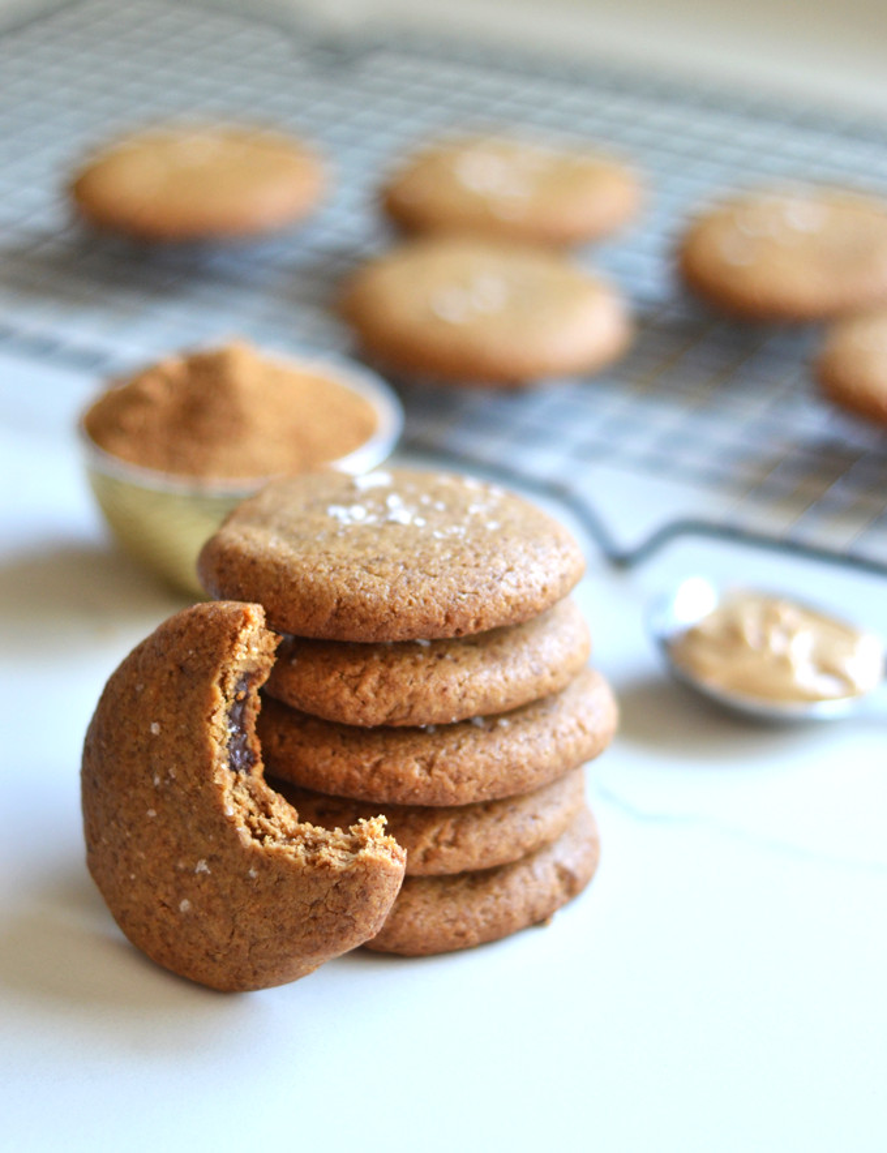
Question: Is the breadth of the cookie located at <217, 818> smaller than 33 millimetres? Answer yes or no.
Answer: no

Question: Along its longest axis, how long is the stack of cookie located at <427, 685>, in mm? Digits only.
Answer: 79

Question: Can you estimate how long the blurred background cookie located at <483, 313> is, in mm? Digits only.
Answer: 71

Question: What's the straight distance from the stack of cookie located at <427, 685> over to the cookie with sea salt flakes located at <391, 557>, in mm? Digits only.
Answer: 22

Question: Distance of the stack of cookie located at <427, 685> from the lens, in mm? Digits only.
Answer: 355

